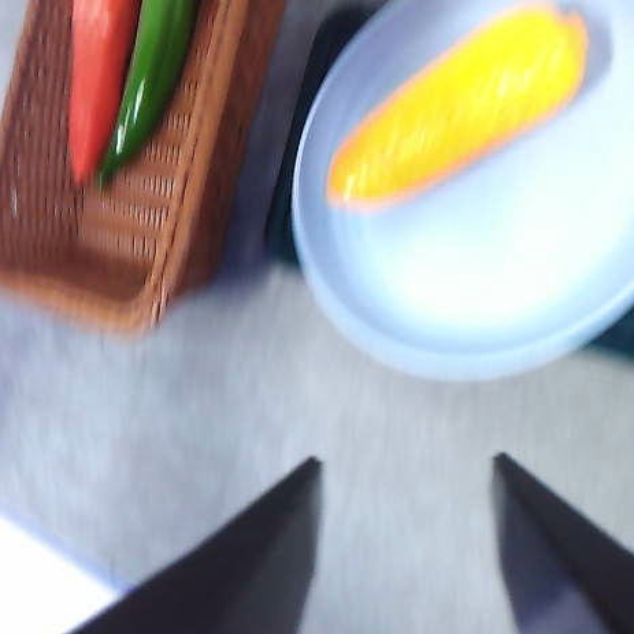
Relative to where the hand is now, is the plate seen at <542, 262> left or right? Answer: right
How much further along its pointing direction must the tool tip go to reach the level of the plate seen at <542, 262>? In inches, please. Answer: 7.0
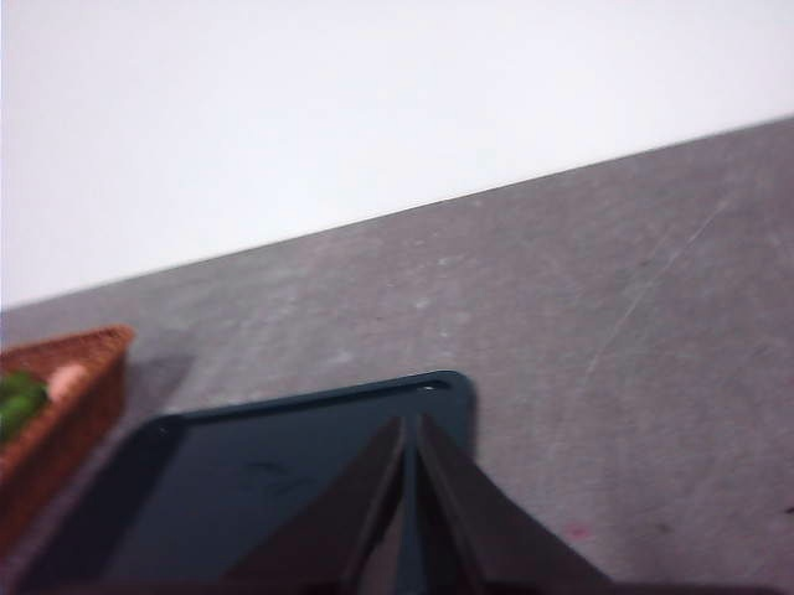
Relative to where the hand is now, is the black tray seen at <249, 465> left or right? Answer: left
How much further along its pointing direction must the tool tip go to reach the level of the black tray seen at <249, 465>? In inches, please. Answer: 7.6
